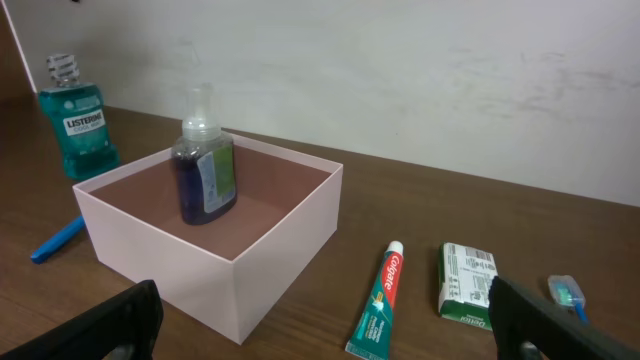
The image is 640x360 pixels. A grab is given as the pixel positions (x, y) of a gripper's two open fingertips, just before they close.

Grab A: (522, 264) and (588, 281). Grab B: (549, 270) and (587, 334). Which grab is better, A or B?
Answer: B

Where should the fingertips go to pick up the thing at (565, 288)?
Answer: [[538, 291], [588, 304]]

